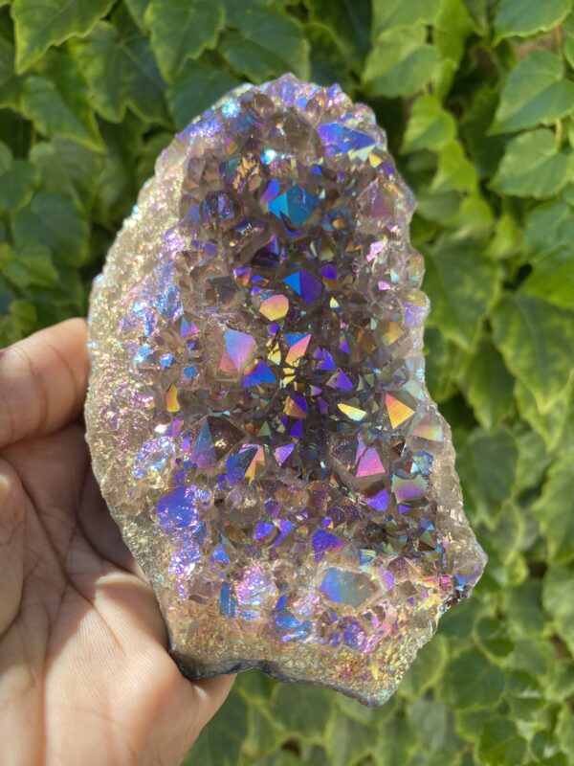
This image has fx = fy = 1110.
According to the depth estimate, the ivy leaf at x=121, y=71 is 46.6cm from the camera.
